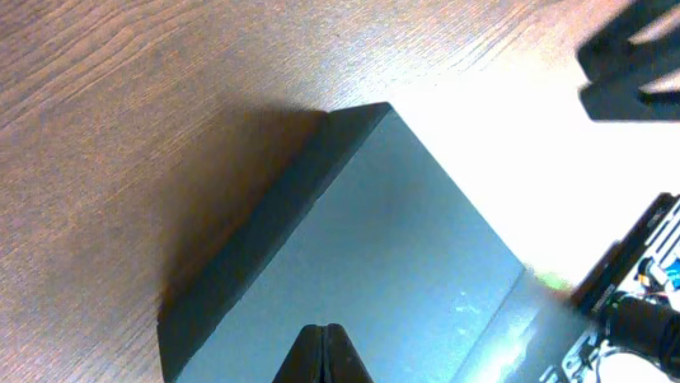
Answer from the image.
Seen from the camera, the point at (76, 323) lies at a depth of 259 mm.
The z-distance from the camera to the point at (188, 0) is 271 mm.
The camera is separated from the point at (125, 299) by 271 mm.
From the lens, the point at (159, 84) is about 268 mm away.
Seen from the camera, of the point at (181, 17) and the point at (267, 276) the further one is the point at (181, 17).
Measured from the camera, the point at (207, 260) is 294 mm away.
